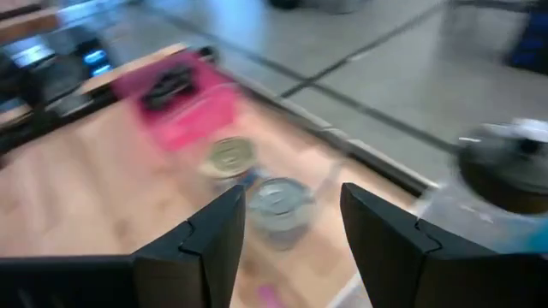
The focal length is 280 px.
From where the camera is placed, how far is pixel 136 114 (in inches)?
24.41

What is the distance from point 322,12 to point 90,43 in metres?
2.439

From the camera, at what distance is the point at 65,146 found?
0.566 m

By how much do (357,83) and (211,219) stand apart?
2245 millimetres

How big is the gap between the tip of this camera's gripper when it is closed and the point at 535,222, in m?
0.172

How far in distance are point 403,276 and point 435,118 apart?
201.0 centimetres

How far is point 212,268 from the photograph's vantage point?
0.217 ft

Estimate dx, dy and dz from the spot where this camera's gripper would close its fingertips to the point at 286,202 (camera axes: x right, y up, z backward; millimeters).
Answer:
(9, -50, -268)

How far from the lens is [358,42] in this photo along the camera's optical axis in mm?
2634

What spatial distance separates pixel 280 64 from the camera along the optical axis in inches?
97.55

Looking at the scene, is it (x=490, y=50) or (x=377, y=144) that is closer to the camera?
(x=377, y=144)

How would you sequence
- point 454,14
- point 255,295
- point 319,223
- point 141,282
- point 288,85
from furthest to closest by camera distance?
1. point 454,14
2. point 288,85
3. point 319,223
4. point 255,295
5. point 141,282

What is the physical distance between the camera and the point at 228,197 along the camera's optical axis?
0.092m

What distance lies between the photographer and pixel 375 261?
0.079 metres

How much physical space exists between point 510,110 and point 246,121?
6.532ft

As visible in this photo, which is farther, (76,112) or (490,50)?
(490,50)

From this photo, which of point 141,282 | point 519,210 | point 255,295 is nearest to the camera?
point 141,282

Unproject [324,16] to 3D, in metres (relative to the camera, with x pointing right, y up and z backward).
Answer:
(0.592, 1.538, -3.168)

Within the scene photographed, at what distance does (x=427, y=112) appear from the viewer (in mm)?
1830

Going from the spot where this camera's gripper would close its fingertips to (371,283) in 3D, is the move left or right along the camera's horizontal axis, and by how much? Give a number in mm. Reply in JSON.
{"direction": "right", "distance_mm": 19}

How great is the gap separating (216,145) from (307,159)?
15.6 cm

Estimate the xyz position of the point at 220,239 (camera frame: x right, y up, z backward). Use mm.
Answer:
(-13, -23, -71)

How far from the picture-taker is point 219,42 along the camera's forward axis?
2.954m

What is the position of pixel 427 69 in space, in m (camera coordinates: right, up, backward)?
(1.227, 0.644, -2.183)

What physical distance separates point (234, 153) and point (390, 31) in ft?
9.411

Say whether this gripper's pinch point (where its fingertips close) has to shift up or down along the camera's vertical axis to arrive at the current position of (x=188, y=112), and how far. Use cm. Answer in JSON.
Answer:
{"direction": "up", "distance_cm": 8.0}

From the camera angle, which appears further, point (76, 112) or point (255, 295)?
point (76, 112)
